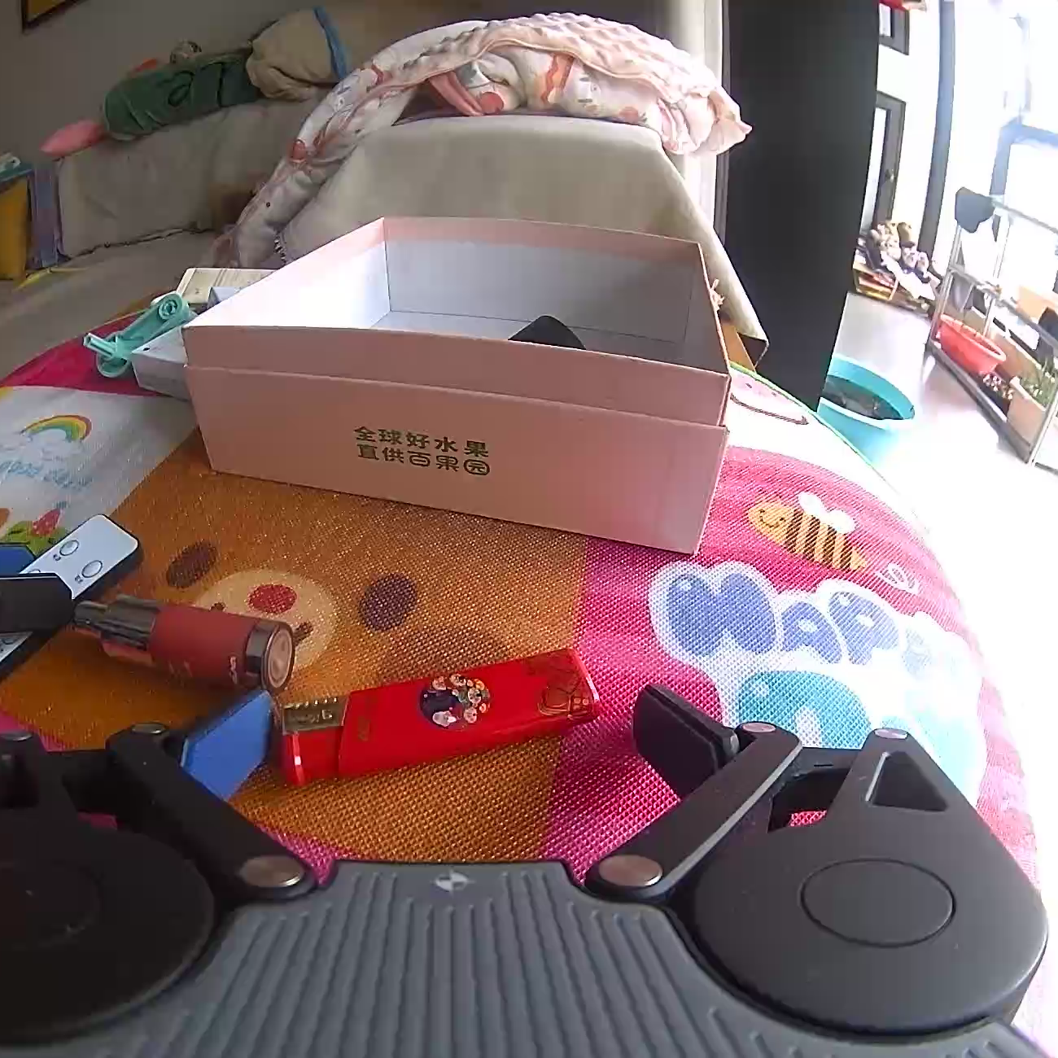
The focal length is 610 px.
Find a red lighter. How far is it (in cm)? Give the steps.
Position in the image: (490, 706)
Endpoints: (278, 749), (592, 686)
Size in the image = sqrt((592 - 278)^2 + (749 - 686)^2) = 320 px
True size: about 8.1 cm
Distance = focal length * true size / size in the image = 610 * 8.1 / 320 = 15.4 cm
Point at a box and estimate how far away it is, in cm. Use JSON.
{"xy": [368, 369], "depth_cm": 19.2}
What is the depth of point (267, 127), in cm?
93.4
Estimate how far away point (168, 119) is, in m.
0.92
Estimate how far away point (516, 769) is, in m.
0.14
